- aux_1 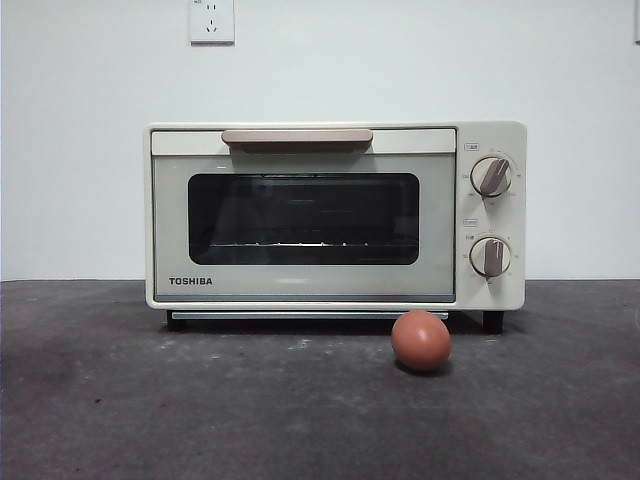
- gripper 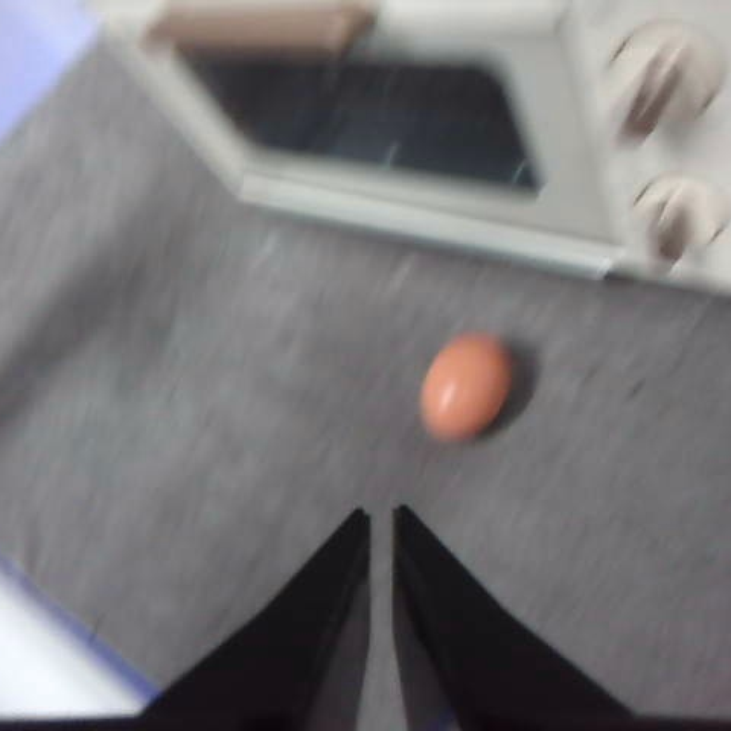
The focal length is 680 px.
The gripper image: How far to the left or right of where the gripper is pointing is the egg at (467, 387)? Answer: Right by 1.7 inches
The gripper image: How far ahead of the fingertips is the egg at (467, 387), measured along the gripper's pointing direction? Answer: 8.4 inches
